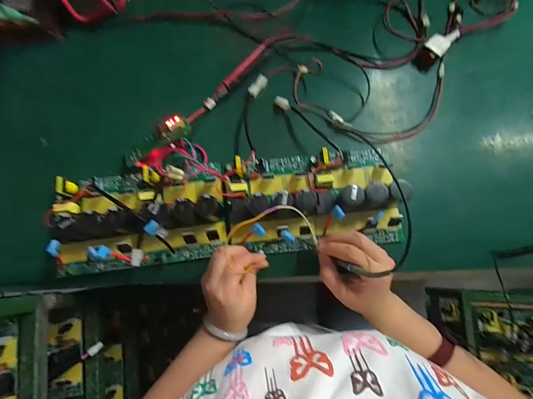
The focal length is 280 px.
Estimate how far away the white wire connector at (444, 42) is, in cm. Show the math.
Edge pixels: (457, 28), (434, 54)
Real size ~ 5.5 cm
Size in the image = sqrt((457 - 434)**2 + (54 - 28)**2) = 35 px
Depth = focal length * real size / size in the image = 280 * 5.5 / 35 = 44.0 cm
